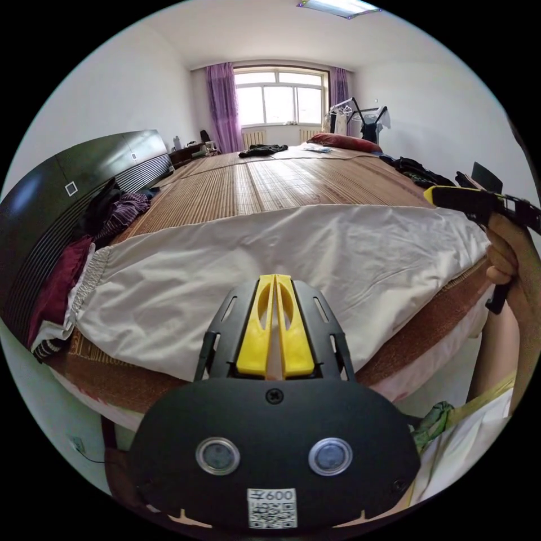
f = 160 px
Q1. What's the camera's distance to the spot at pixel column 203, row 176 in mm?
A1. 1063mm.

Q2. Along the viewing direction, how far away is the spot at pixel column 395, row 311 in mm?
A2. 240mm.

Q3. Which sits further from the lens, the spot at pixel column 351, row 214 or the spot at pixel column 267, row 257?
A3. The spot at pixel column 351, row 214.

Q4. Looking at this photo, what's the depth of the spot at pixel column 233, row 194 in mm?
A4. 717mm.

Q5. Tell me how much more distant the spot at pixel column 176, row 160 is than the spot at pixel column 208, row 270. Use mm.
A5. 1938mm.

Q6. The spot at pixel column 233, row 194 to the spot at pixel column 395, row 311, how far in mm?
A6. 792mm.

